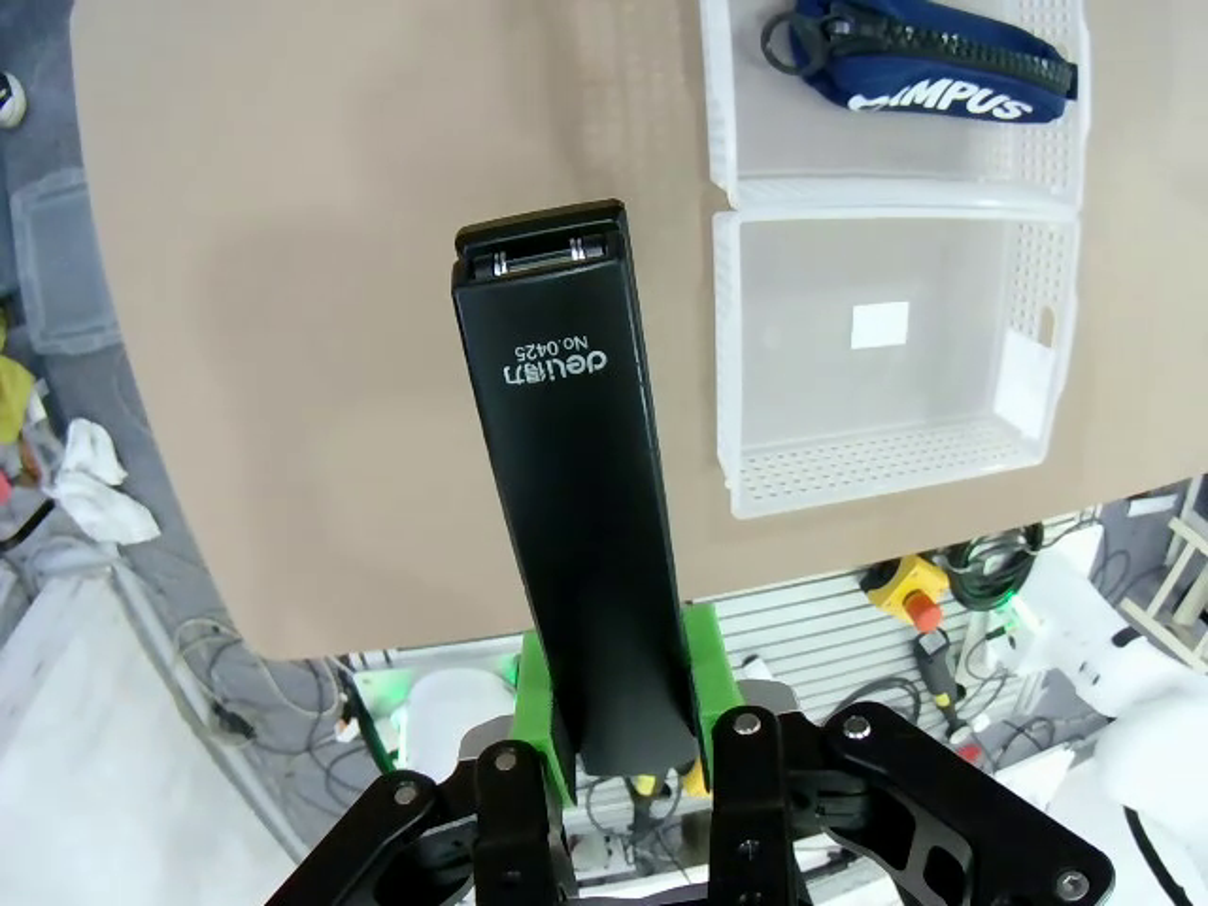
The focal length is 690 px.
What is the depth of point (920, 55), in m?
0.324
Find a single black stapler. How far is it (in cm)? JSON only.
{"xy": [567, 510], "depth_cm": 11.2}
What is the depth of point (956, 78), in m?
0.346
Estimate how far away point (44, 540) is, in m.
1.346
